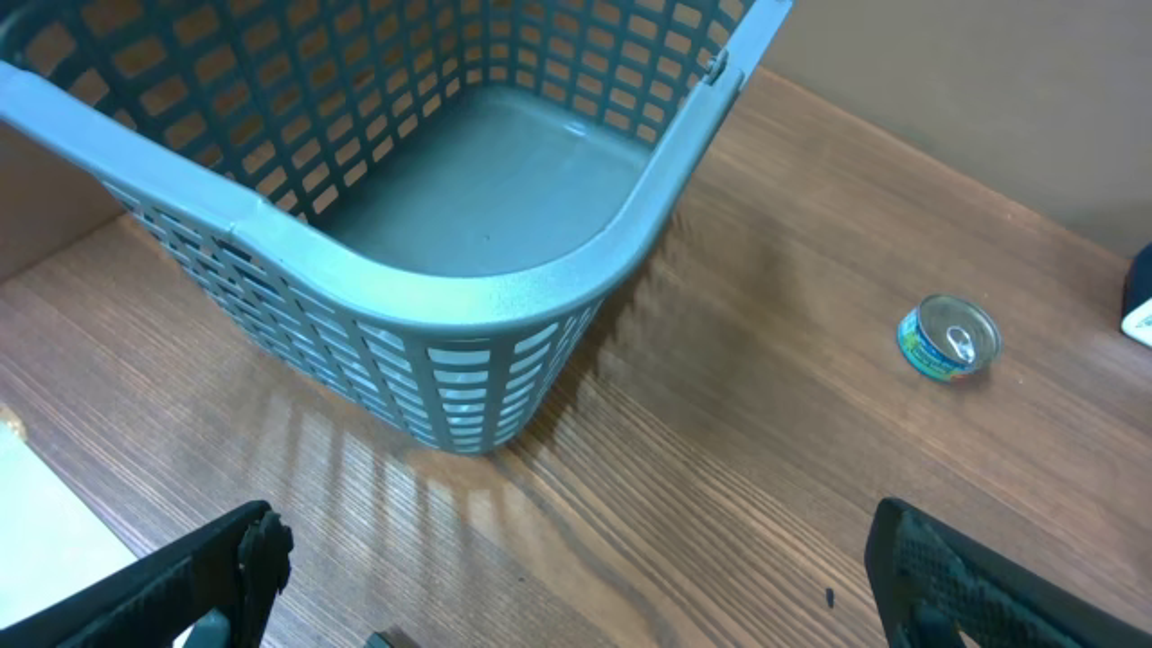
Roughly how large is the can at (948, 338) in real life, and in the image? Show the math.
Real size ≈ 7.3 cm
Edges: (916, 306), (979, 369)
Size in pixels = √((979 - 916)² + (369 - 306)²) = 89 px
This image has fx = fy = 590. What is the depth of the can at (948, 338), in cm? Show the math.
Depth = focal length × real size / size in pixels = 590 × 7.3 / 89 = 48.4 cm
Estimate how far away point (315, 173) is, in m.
0.461
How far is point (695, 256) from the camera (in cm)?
55.5
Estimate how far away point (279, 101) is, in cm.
38.5
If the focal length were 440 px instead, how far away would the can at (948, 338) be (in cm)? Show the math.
Depth = focal length × real size / size in pixels = 440 × 7.3 / 89 = 36.1 cm
